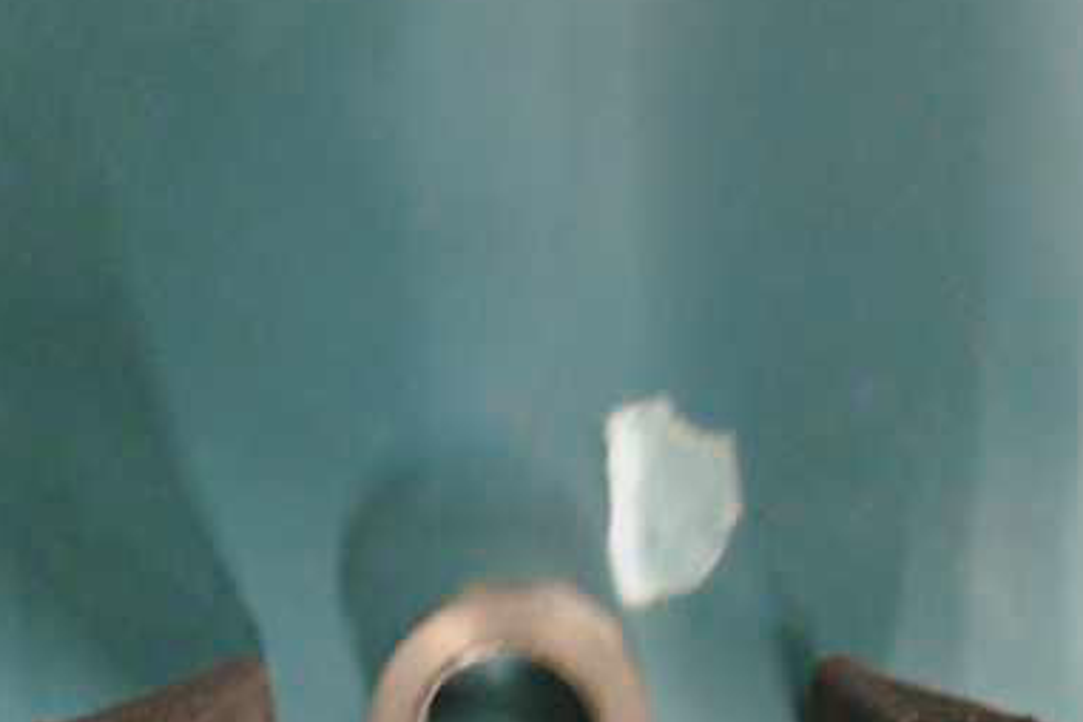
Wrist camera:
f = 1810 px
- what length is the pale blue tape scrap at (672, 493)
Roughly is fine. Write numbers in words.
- Seventeen millimetres
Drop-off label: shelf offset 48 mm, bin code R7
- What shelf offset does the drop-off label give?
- The label gives a shelf offset of 48 mm.
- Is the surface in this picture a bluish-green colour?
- Yes, the surface is bluish-green.
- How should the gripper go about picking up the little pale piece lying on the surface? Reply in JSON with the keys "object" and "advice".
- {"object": "small pale piece", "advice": "Move in slowly from above, close gently on opposite edges, and avoid pressing hard in case it is thin or fragile."}
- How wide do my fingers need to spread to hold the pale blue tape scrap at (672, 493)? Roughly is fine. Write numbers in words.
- Twelve millimetres
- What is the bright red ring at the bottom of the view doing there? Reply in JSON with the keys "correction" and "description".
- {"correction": "The ring is not bright red; it is a tan or pinkish-beige colour.", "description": "It is a rounded, ring-like shape with a dark opening, partly cut off by the bottom edge of the photo."}
